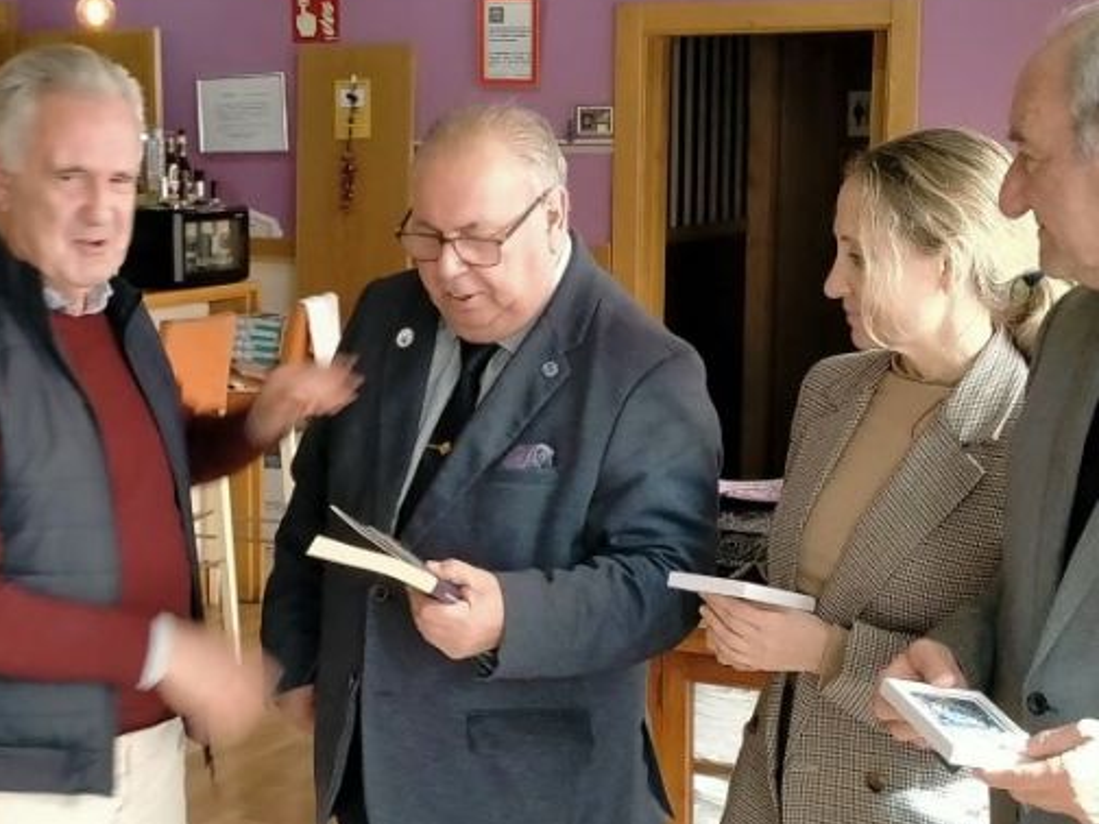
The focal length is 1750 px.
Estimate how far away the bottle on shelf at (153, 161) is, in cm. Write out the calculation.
Edges: (153, 130), (153, 202)
Actual size ≈ 31.7 cm
Size in the image = 202 - 130 = 72 px
Distance from the camera = focal length · actual size / size in the image = 1750 · 31.7 / 72 = 770.5 cm
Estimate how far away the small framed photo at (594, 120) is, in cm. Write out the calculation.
Edges: (570, 122), (613, 122)
Actual size ≈ 17.8 cm
Size in the image = 613 - 570 = 43 px
Distance from the camera = focal length · actual size / size in the image = 1750 · 17.8 / 43 = 724.4 cm
